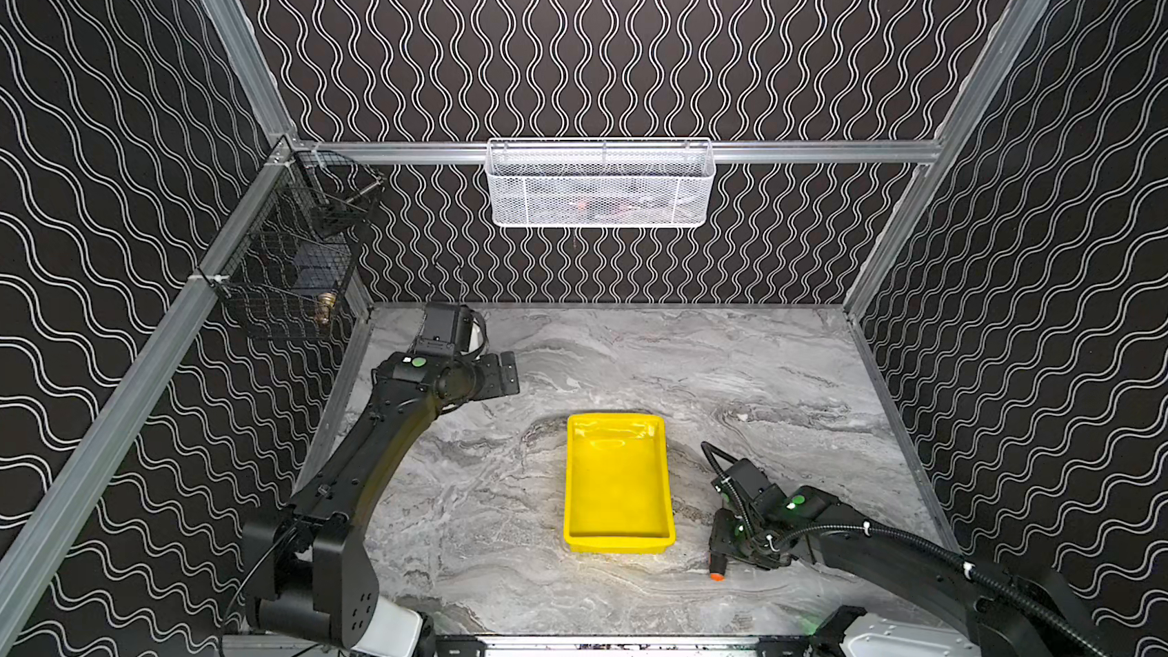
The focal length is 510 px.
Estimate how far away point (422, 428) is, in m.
0.574
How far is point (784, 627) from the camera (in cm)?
80.6
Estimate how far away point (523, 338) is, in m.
1.169
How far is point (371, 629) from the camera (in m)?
0.543
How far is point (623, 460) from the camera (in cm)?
100.4
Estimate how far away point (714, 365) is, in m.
1.123
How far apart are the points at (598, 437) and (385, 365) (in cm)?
50.0
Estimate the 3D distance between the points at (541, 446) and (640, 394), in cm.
23.4
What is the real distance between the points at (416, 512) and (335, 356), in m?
0.444
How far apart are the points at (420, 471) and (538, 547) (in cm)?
27.0
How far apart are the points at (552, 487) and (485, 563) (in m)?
0.172
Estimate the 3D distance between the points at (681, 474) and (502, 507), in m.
0.333
